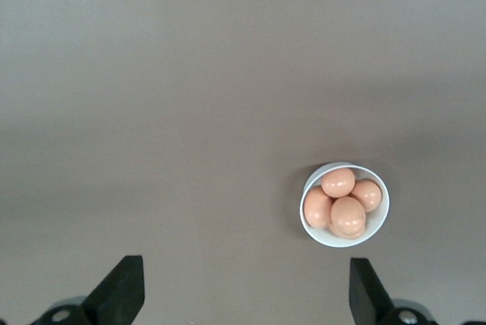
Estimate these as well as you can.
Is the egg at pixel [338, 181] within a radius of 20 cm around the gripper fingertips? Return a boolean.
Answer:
false
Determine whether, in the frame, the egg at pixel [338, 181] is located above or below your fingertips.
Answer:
In the frame, the egg at pixel [338, 181] is above the fingertips.
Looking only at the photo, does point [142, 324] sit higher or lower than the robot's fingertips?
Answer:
In the photo, point [142, 324] appears lower than the robot's fingertips.
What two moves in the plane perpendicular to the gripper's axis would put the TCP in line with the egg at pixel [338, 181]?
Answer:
Aligning the claw with the egg at pixel [338, 181] in the tool frame takes 9.5 cm to the right and 2.8 cm down.
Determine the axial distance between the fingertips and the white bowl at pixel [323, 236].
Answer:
Something like 29.3 cm.
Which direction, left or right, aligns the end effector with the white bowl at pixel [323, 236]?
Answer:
I'd say right.
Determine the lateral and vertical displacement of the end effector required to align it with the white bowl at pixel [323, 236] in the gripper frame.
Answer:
You'd move 8.1 cm to the right and 10.7 cm down.
